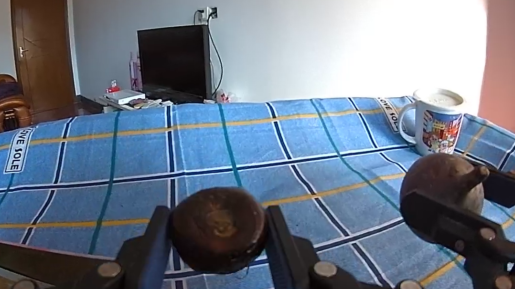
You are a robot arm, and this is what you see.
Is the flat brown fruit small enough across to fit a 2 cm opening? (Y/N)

N

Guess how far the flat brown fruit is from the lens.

Approximately 10 cm

